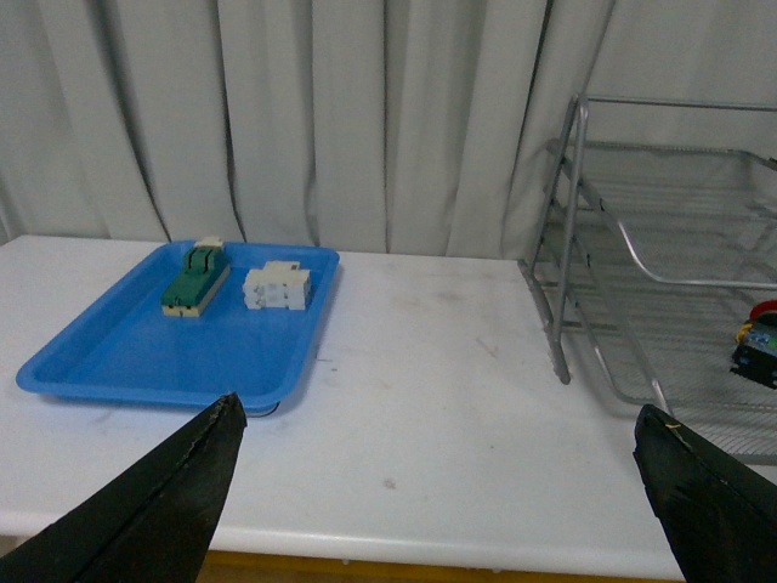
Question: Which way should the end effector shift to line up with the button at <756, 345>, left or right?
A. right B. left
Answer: A. right

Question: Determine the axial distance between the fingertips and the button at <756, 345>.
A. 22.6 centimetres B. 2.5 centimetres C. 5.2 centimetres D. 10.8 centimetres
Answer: A. 22.6 centimetres

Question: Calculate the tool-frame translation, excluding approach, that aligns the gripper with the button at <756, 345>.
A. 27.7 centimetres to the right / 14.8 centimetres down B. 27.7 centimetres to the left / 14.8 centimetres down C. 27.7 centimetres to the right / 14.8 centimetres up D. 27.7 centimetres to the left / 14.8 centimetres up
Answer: A. 27.7 centimetres to the right / 14.8 centimetres down

